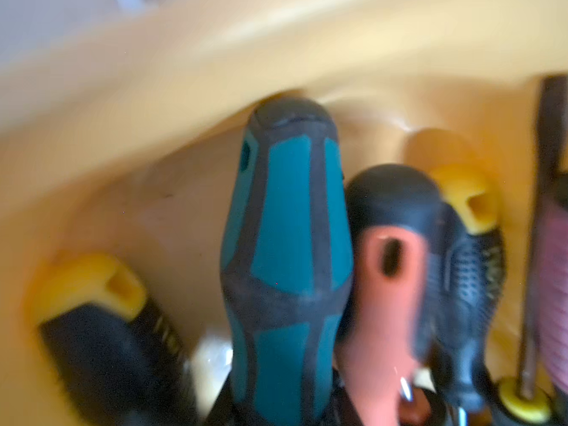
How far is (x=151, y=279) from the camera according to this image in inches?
3.77

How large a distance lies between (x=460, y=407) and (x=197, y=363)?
98 mm

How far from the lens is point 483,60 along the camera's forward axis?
63 mm

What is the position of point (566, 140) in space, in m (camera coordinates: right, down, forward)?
(0.061, -0.015, 0.063)

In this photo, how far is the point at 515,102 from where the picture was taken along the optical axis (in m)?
0.066

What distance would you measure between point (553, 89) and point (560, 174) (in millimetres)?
17

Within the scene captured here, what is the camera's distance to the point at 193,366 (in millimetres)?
105

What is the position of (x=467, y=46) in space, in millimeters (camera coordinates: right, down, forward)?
(38, -32, 61)

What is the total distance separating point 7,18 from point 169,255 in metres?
0.071

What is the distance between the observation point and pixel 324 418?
7.3 centimetres

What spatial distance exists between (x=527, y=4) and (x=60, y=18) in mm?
106

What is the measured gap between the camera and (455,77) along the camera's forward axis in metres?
0.067

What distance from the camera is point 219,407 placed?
7.2 cm

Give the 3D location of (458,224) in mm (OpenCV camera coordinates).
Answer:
(47, 3, 78)

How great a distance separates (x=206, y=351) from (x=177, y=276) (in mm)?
30

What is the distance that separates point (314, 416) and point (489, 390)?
0.245ft

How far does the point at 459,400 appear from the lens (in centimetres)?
10.3

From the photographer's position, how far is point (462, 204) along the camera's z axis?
77 mm
